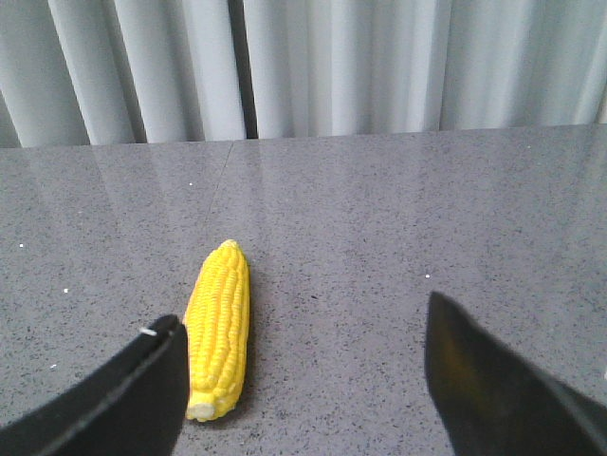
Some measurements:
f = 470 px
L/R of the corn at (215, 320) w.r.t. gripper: left
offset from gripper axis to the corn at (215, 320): left: 6.4 centimetres and down: 11.2 centimetres
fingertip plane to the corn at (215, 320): 18.3 centimetres
